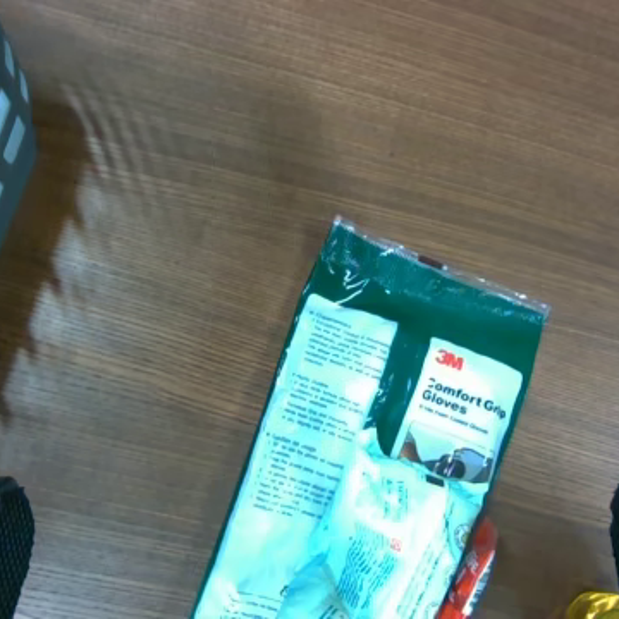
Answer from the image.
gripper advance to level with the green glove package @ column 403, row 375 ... 18.3 cm
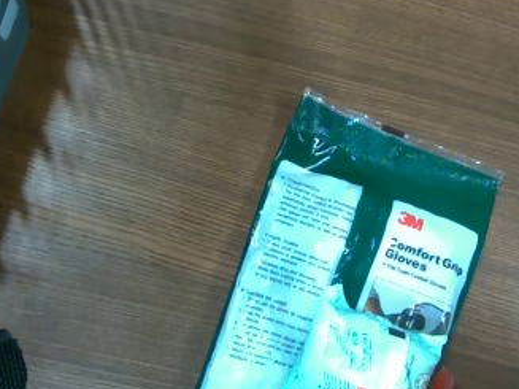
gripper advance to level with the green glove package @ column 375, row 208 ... 19.3 cm
